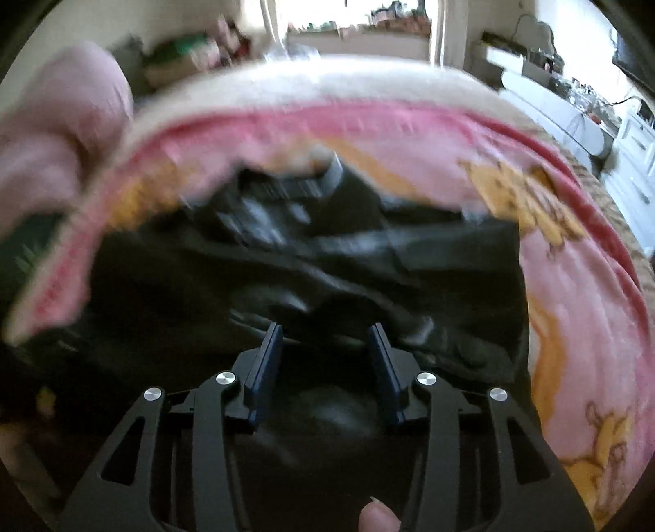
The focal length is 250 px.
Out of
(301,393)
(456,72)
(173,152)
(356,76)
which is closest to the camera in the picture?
(301,393)

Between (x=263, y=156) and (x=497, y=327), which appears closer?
(x=497, y=327)

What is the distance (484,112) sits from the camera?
0.48 metres

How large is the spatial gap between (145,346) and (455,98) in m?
0.86

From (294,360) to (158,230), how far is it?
0.670ft

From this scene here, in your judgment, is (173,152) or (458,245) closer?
(458,245)

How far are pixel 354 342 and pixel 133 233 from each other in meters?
0.23

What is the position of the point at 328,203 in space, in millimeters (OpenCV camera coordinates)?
(3, -57, 214)

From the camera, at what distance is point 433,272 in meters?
0.15

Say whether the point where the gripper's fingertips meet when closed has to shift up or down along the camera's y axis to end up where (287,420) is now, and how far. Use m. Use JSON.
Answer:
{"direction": "down", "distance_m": 0.047}

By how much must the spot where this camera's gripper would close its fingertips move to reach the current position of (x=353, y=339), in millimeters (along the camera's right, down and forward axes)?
(14, 4, 11)

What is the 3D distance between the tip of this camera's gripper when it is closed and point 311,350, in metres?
0.02

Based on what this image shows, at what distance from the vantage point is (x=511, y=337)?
0.428 ft

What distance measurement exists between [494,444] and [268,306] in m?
0.14

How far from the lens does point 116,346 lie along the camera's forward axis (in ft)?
0.44

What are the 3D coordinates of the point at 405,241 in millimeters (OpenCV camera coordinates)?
(56, -19, 172)

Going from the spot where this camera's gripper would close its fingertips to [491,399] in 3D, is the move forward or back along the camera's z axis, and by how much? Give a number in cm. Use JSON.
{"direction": "back", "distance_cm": 7.0}

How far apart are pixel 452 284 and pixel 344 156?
0.24 metres

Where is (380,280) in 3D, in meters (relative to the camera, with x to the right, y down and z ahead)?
(0.035, 0.007, 0.158)

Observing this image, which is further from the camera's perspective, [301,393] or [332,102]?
[332,102]

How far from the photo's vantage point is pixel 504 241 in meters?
0.16

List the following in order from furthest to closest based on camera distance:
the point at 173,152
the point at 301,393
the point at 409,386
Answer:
1. the point at 173,152
2. the point at 301,393
3. the point at 409,386

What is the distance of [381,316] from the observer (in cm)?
14.2

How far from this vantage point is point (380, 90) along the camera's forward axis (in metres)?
0.55

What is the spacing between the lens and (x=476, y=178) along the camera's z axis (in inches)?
11.02

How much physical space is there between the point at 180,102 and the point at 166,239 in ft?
3.23

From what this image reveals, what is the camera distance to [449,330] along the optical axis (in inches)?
5.35
